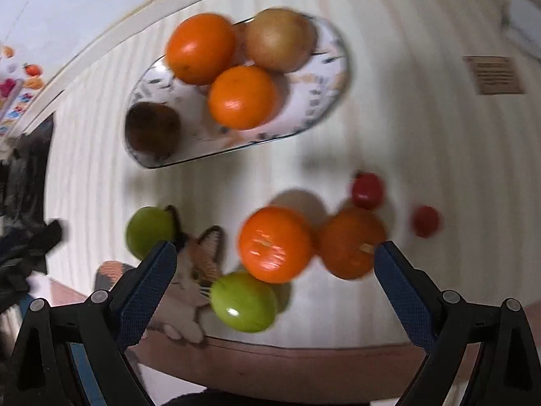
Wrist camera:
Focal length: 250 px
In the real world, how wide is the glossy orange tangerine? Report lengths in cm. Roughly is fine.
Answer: Somewhere near 6 cm.
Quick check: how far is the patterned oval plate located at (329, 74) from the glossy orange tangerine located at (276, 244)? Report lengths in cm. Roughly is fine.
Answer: Straight line: 16 cm.
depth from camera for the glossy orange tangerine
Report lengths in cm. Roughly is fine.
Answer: It's 18 cm away.
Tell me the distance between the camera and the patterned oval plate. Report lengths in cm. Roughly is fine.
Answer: Maybe 22 cm.
